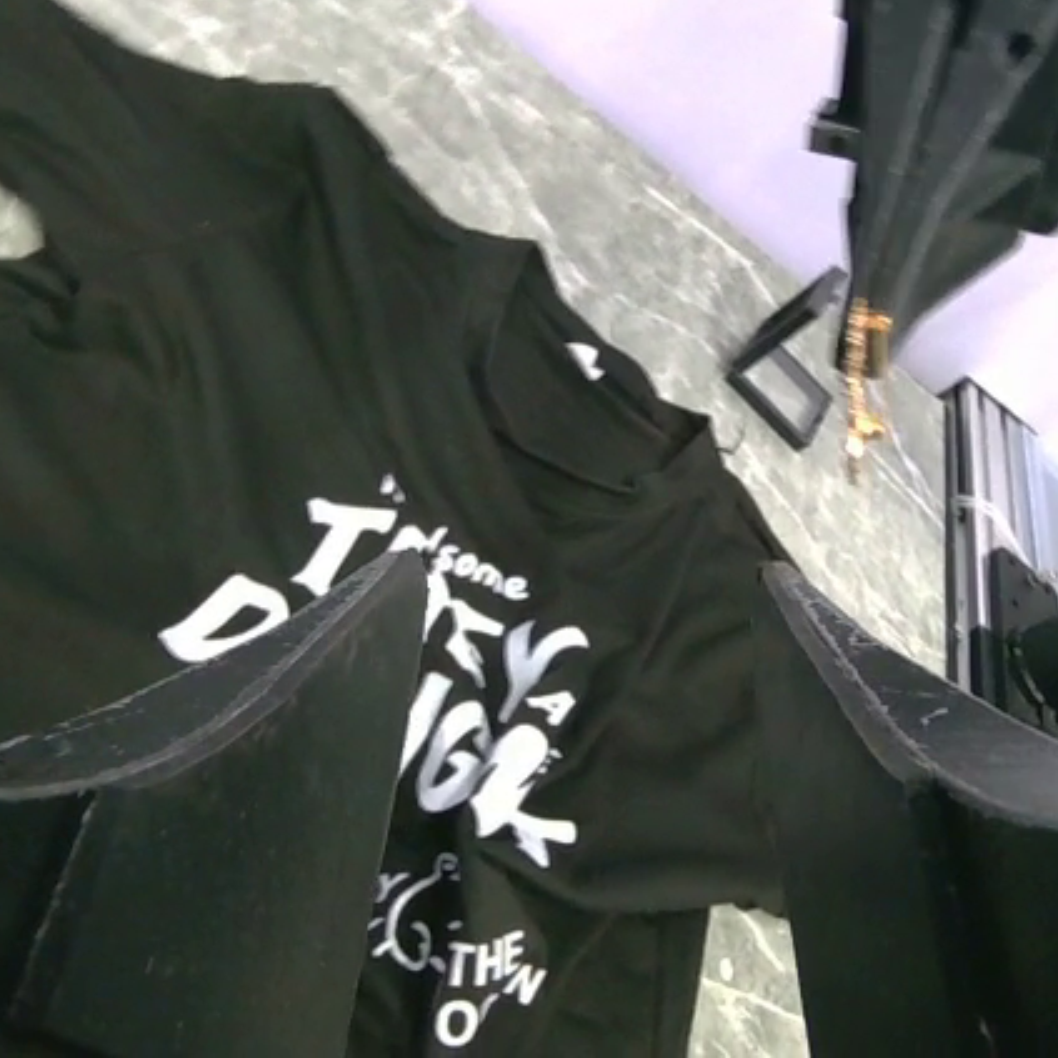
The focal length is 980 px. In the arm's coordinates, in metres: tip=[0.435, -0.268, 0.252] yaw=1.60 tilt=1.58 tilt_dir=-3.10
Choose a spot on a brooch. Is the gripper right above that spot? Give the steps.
Brooch: at (861, 371)
Where the gripper would land: (199, 918)
Error right in the picture ≈ 0.070 m
Error up in the picture ≈ 0.084 m
Picture right, in the arm's axes = (cos(yaw), sin(yaw)) = (cos(1.60), sin(1.60)) = (-0.029, 1.000)
Picture up, in the arm's axes = (-sin(yaw), cos(yaw)) = (-1.000, -0.029)
Move = error right × picture right + error up × picture up = 0.070 × (-0.029, 1.000) + 0.084 × (-1.000, -0.029) = (-0.086, 0.068) m
Target = tip + move = (0.435, -0.268) + (-0.086, 0.068) = (0.349, -0.200) m
Distance to move = √((-0.086)² + 0.068²) = 0.110 m
Lined up (within 0.02 m)? 0.110 ≥ 0.02, so no
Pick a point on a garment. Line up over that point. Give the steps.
Garment: at (203, 408)
Where the gripper would land: (199, 918)
Error right in the picture ≈ -0.053 m
Error up in the picture ≈ 0.180 m
Picture right, in the arm's axes = (cos(yaw), sin(yaw)) = (cos(1.60), sin(1.60)) = (-0.029, 1.000)
Picture up, in the arm's axes = (-sin(yaw), cos(yaw)) = (-1.000, -0.029)
Move = error right × picture right + error up × picture up = -0.053 × (-0.029, 1.000) + 0.180 × (-1.000, -0.029) = (-0.178, -0.058) m
Target = tip + move = (0.435, -0.268) + (-0.178, -0.058) = (0.257, -0.326) m
Distance to move = √((-0.178)² + (-0.058)²) = 0.187 m
Lined up before moving (within 0.02 m)? 0.187 ≥ 0.02, so no
